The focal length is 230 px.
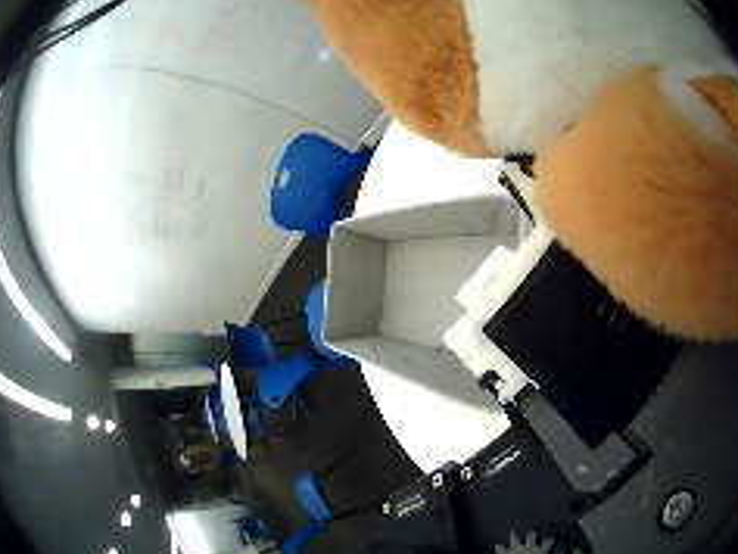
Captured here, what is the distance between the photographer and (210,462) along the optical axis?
431.4cm

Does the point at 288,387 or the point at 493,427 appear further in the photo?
the point at 288,387

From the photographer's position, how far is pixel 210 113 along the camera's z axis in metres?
1.167

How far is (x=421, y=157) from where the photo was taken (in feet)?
1.648

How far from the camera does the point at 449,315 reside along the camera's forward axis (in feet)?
1.346

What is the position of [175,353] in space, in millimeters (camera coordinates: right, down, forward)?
(-4221, 1589, 4083)

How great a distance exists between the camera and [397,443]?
147.8cm

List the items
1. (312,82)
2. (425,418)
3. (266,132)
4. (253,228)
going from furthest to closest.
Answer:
(253,228) → (266,132) → (312,82) → (425,418)

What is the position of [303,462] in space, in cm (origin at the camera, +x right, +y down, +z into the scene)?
(-84.3, 230.0, 237.9)

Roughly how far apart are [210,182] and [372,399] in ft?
7.140

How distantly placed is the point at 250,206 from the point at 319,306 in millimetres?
1337

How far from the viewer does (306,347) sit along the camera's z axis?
2536mm

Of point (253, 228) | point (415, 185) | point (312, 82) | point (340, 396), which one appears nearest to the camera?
point (415, 185)

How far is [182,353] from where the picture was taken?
4187 mm

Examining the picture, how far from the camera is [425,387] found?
261 mm

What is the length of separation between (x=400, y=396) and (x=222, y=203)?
214.2 cm

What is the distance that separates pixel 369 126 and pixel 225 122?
41.88 inches

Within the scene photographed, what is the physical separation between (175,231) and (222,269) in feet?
2.765

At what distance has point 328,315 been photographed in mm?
438

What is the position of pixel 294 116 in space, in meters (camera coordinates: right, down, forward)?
(-0.530, -1.133, 1.440)

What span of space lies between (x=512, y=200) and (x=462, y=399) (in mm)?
224

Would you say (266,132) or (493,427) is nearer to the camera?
(493,427)

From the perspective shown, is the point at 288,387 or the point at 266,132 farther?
the point at 266,132
